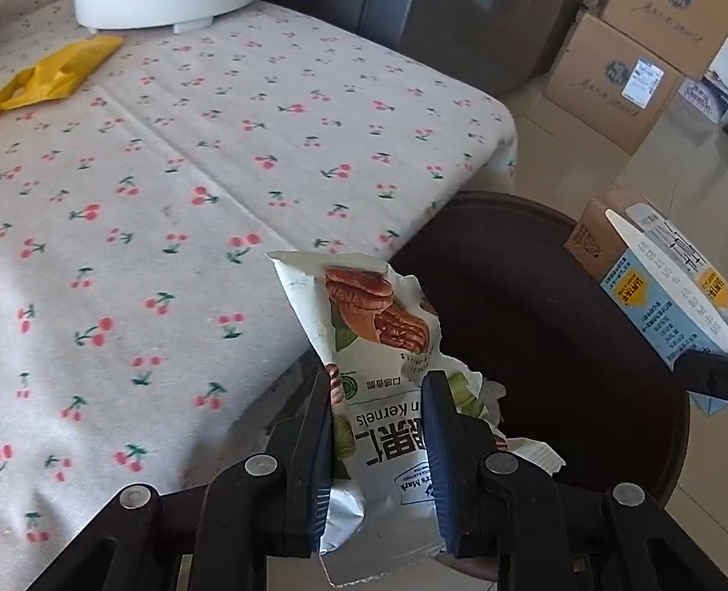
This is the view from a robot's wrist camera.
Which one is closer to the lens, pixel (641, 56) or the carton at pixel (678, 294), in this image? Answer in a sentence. Comparing how far pixel (641, 56) and the carton at pixel (678, 294) are from the camera, the nearer is the carton at pixel (678, 294).
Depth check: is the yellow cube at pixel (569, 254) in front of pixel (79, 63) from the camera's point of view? I can't see the yellow cube here.
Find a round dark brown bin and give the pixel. (541, 335)
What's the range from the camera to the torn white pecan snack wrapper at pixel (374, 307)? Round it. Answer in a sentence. From the look of it, the torn white pecan snack wrapper at pixel (374, 307) is 13 centimetres from the camera.
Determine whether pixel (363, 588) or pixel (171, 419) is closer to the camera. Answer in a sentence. Between pixel (363, 588) and pixel (171, 419), the one more in the foreground is pixel (171, 419).
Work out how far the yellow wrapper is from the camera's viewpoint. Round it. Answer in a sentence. From the lens, the yellow wrapper is about 23 centimetres away.
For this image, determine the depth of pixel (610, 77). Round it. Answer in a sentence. Pixel (610, 77) appears at a camera distance of 90 centimetres.
